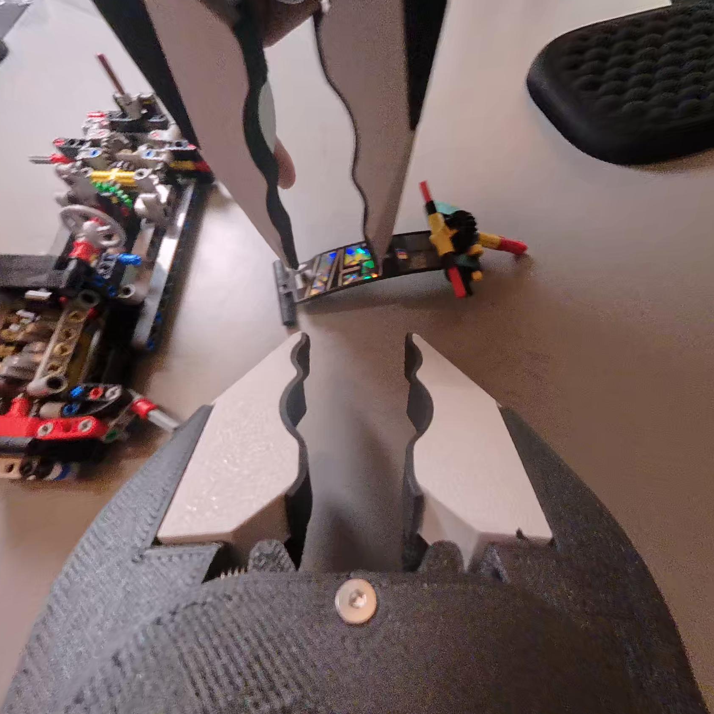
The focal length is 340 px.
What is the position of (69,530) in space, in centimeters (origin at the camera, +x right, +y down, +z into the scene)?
(-12.7, 7.7, 14.9)

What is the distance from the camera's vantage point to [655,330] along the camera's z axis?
18.3 cm

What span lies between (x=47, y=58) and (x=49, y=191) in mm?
155

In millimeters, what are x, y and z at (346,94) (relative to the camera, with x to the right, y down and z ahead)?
(-3, -84, 113)

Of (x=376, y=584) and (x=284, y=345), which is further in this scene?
(x=284, y=345)

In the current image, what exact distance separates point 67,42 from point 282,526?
17.35 inches

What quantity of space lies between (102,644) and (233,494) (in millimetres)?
27

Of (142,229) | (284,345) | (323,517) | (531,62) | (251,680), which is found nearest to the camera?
(251,680)

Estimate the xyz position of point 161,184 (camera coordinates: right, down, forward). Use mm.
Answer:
(-117, -102, 208)

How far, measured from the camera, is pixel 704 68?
0.784ft

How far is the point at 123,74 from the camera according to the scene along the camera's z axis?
280mm

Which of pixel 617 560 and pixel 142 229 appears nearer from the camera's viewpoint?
pixel 617 560

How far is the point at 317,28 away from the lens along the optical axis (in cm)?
10.2

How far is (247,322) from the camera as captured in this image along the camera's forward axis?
18.9 centimetres

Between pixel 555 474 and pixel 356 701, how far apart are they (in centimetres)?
5.7

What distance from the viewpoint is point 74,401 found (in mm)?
145

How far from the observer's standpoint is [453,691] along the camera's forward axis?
0.132 feet

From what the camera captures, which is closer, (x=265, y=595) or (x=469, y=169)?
(x=265, y=595)

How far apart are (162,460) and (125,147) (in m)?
0.231

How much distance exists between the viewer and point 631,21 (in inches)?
10.22

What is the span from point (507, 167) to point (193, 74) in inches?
7.82

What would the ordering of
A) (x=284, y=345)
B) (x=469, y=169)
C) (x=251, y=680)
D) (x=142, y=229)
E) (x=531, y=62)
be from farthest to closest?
(x=531, y=62) > (x=469, y=169) > (x=142, y=229) > (x=284, y=345) > (x=251, y=680)

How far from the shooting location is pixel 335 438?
16.3 centimetres
